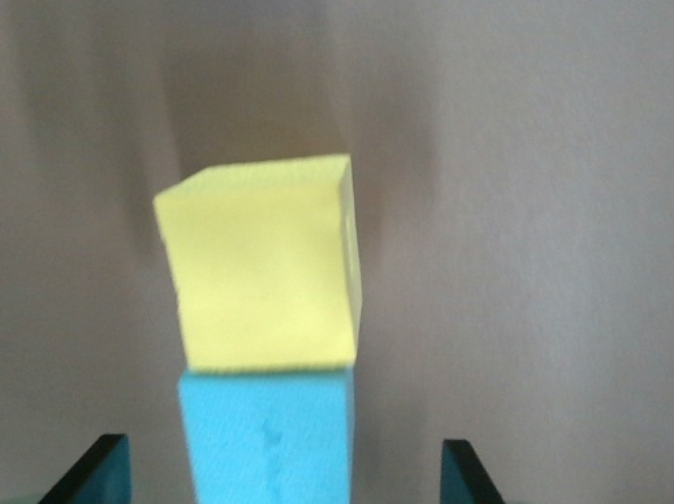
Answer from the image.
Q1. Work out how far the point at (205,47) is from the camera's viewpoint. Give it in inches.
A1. Around 8.0 inches.

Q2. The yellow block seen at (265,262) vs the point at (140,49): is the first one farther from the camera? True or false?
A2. False.

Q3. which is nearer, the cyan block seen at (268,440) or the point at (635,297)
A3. The cyan block seen at (268,440).

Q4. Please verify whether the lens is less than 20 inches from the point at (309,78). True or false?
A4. True.

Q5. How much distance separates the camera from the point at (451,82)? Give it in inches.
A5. Around 7.8 inches.

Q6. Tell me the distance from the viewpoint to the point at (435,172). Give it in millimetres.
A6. Around 210 millimetres.

